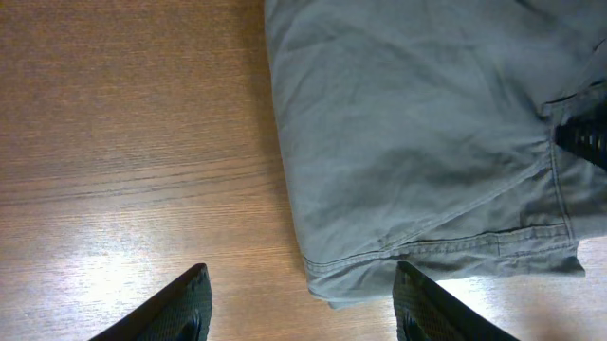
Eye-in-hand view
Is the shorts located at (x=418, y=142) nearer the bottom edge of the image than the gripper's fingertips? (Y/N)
N
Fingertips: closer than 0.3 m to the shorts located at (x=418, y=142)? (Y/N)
Y
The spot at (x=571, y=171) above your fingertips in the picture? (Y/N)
Y
